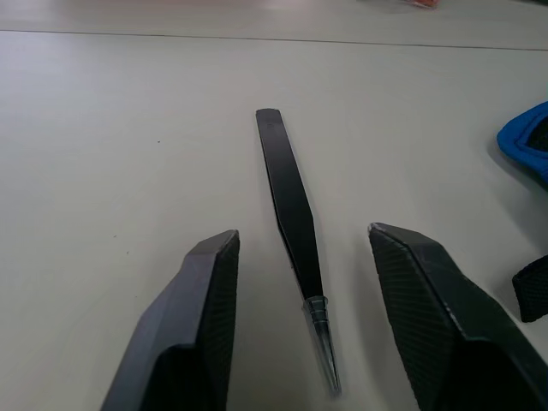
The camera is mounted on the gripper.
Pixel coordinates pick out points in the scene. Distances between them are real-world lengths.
How far from point [314, 354] is point [530, 256]? Tell me briefly.
Around 89 mm, point to point.

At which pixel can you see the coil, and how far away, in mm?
I don't see any coil in this image.

Point [243, 131] or the tweezer, farther from camera? Tell me briefly.
Point [243, 131].

Camera-to-point [126, 231] range? Tell me briefly.
Approximately 114 mm.

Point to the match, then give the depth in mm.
I can't answer that: there isn't a match in the photo.

